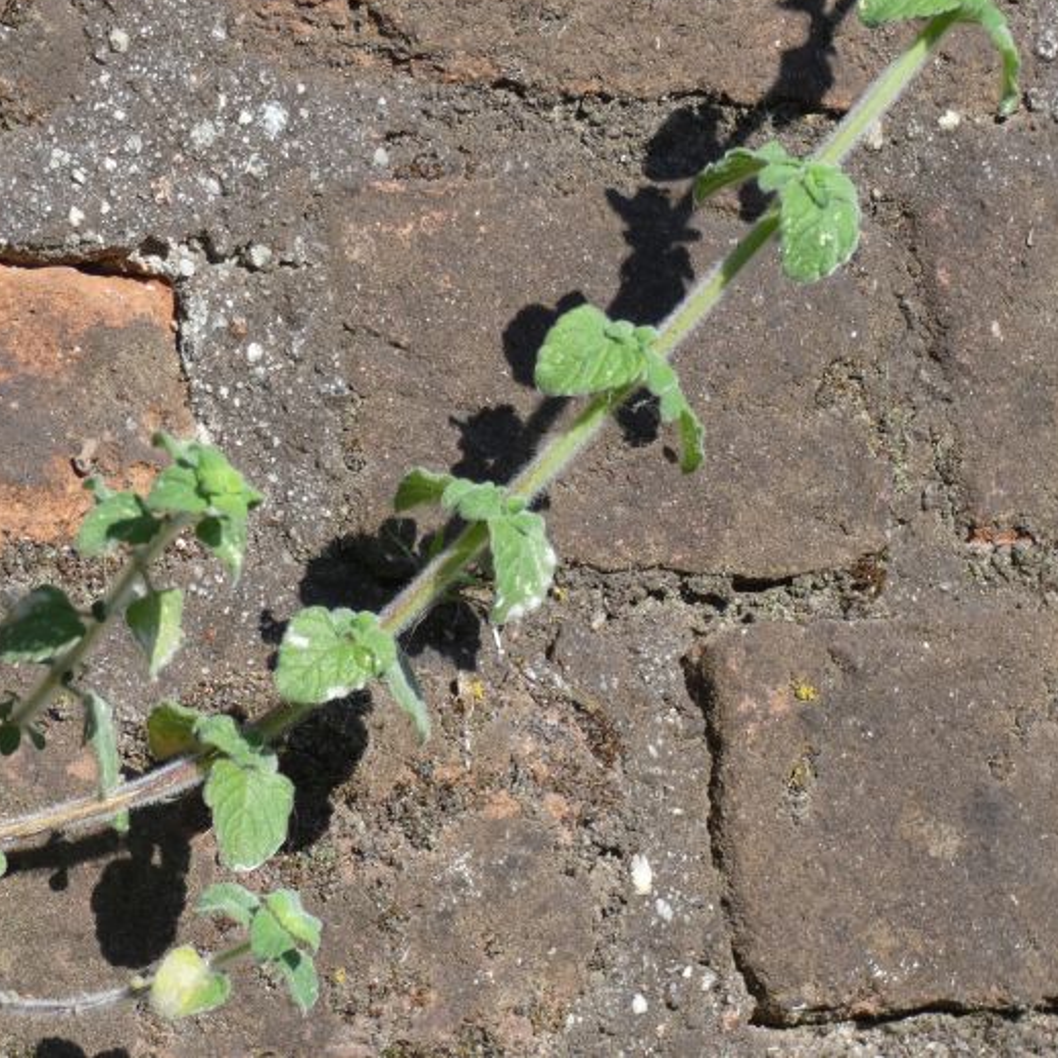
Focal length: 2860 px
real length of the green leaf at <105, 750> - 0.027 meters
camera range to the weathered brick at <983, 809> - 0.619 meters
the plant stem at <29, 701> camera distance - 0.521 meters
